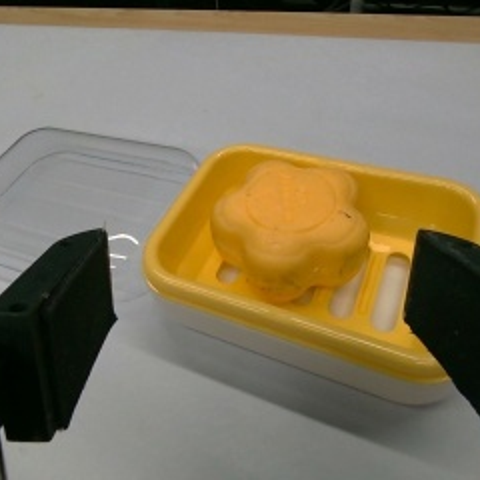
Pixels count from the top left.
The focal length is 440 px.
### To reach the flower-shaped soap in this image, which way should the yellow soap dish located at (299, 329) go vertically?
up

### if the fingers only open to 13 cm, is the flower-shaped soap too wide for them?
No.

